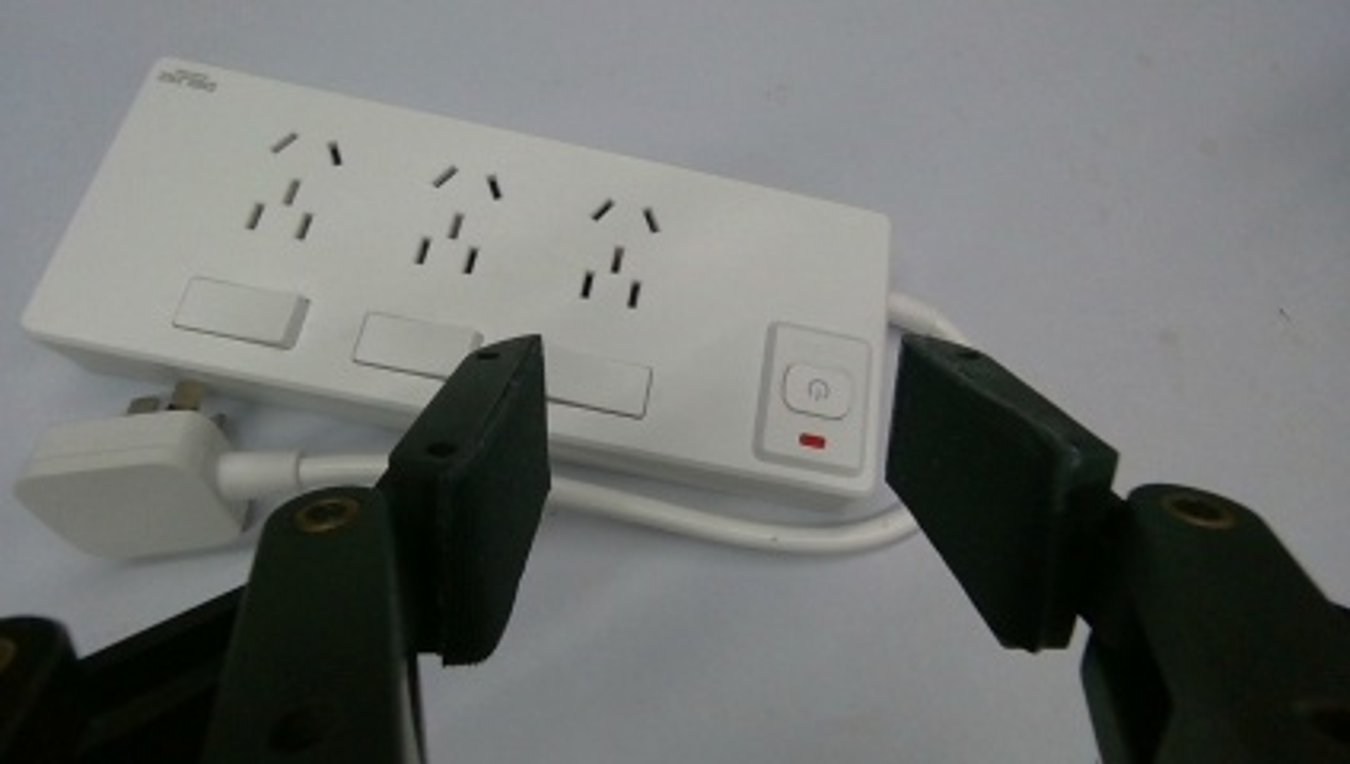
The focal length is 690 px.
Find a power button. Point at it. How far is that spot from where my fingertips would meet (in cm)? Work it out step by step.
Where the fingertips would meet: at (737, 421), depth ≈ 11.2 cm
Power button: at (816, 389), depth ≈ 17.9 cm
Forward = object depth - fingertip depth = 17.9 - 11.2 = 6.7 cm
Right of the fingertips ≈ 2.7 cm
Down from the fingertips ≈ -0.4 cm
Straight-line distance = √(forward² + right² + down²) = √(6.7² + 2.7² + (-0.4)²) = 7.2 cm
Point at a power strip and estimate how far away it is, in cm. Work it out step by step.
Position in the image: (319, 237)
Edges: (81, 204), (879, 357)
Size in the image = √((879 - 81)² + (357 - 204)²) = 813 px
Actual size ≈ 21.0 cm
Distance = focal length · actual size / size in the image = 690 · 21.0 / 813 = 17.8 cm
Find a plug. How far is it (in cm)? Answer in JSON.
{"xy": [119, 488], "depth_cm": 14.9}
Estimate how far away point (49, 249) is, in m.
0.195
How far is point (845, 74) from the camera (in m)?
0.248
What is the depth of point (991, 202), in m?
0.236
